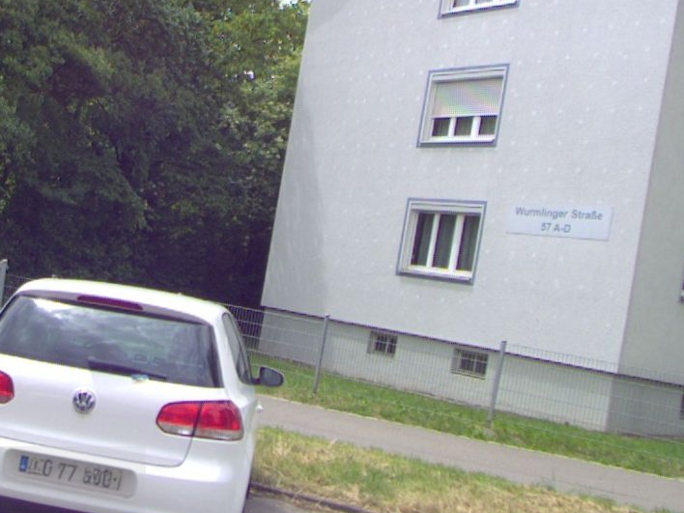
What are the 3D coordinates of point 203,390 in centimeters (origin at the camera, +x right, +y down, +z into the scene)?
(-69, 64, 472)

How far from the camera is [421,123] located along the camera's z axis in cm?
2076

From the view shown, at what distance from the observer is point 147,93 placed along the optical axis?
20864mm

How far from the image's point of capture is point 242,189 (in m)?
25.0

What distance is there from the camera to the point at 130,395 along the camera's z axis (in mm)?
4619

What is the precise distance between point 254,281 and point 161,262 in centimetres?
364

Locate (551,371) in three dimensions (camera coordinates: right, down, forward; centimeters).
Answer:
(354, 195, 1799)

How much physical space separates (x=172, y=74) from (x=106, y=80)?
10.8 feet

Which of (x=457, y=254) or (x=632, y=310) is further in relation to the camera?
(x=457, y=254)

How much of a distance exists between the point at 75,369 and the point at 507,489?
18.0ft

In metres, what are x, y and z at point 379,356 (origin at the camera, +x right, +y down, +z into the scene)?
(0.72, 2.04, 20.86)

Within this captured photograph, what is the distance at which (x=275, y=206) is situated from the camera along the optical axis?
84.6ft

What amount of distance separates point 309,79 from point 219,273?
626 cm

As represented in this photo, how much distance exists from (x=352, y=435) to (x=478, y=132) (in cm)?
988

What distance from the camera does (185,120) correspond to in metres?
22.6

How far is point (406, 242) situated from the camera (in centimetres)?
2064

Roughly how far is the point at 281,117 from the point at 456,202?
7.41 meters

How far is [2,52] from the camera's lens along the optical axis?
63.0 feet

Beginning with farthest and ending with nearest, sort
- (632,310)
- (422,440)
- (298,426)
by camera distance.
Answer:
(632,310)
(422,440)
(298,426)

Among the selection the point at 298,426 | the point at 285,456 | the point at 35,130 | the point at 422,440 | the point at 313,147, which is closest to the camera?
the point at 285,456

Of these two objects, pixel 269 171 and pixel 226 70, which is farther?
pixel 269 171

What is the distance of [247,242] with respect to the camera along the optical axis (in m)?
25.6

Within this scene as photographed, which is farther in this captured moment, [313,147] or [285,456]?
[313,147]
